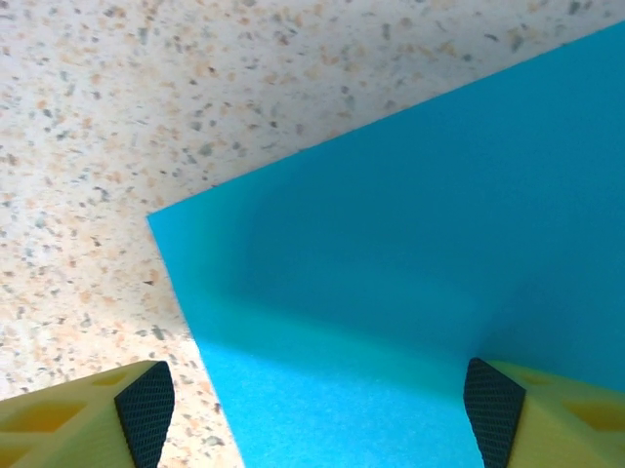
Question: Give me the depth of the sheet @ <410, 244>. (in inches)
Answer: 3.8in.

Question: If I drew a straight line from the spot at <284, 158> to the sheet @ <410, 244>, how long would it be? (in inches)
Answer: 1.5in.

Question: How far away from the viewer does the spot at <364, 225> sit? (in inches)
Answer: 3.8in.

Question: Does the spot at <140, 88> lie beyond 7.1in of the camera? Yes or no?
Answer: No.

Question: distance from camera to the spot at <405, 106>? (in inches)
Answer: 3.6in.

Question: Give me the direct distance from the spot at <140, 163> to the spot at <405, 106>. (in inches)
Answer: 3.0in.

